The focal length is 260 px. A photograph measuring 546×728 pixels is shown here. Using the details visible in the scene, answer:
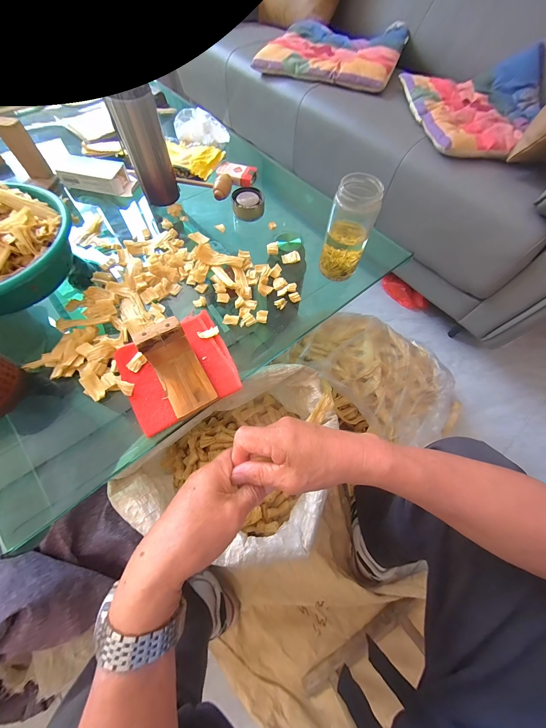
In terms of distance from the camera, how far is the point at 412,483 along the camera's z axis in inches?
9.62

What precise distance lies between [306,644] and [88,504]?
0.551 m

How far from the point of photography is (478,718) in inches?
10.55

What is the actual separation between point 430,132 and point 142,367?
2.916 ft

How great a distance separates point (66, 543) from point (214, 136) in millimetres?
936

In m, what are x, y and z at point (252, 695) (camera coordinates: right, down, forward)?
(-0.041, 0.676, 0.533)

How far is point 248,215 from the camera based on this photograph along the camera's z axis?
55.2cm

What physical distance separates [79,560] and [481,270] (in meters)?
1.144

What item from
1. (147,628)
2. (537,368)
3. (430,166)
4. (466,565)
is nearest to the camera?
(147,628)

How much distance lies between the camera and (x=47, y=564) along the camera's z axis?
46.0 cm

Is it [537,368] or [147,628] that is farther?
[537,368]

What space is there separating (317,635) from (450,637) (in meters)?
0.411

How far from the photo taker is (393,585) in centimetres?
58.0

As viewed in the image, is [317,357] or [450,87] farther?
[450,87]

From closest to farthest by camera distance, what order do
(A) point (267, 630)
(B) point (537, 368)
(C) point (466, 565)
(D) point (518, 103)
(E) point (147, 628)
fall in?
(E) point (147, 628), (C) point (466, 565), (A) point (267, 630), (D) point (518, 103), (B) point (537, 368)

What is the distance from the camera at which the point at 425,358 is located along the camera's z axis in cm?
77.2

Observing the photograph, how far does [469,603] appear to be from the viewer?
29.9 centimetres

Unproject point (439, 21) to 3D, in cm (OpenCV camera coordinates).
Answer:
(54.6, -112.5, 85.8)

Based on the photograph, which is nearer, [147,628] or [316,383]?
[147,628]

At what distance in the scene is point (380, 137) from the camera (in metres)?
0.729

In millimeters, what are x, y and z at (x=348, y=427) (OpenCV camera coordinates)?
(218, 183, 751)

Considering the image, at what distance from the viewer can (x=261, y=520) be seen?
1.421 feet

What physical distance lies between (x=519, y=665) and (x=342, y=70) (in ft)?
4.281
